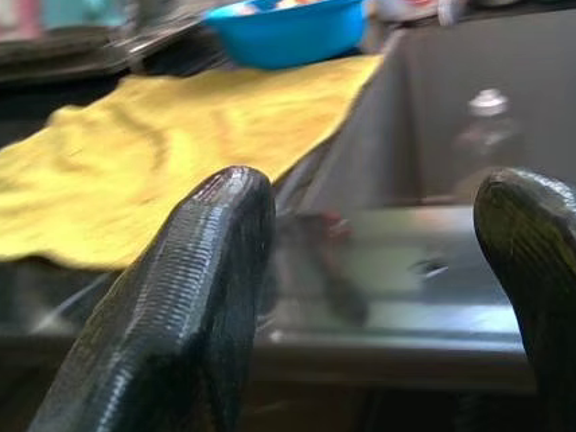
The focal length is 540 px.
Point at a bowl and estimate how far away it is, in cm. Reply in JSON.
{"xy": [303, 41], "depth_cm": 45.9}
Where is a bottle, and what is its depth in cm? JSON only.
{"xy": [491, 141], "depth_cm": 51.2}
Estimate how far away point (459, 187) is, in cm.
54.0
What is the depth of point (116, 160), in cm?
33.7
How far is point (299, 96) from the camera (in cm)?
39.3
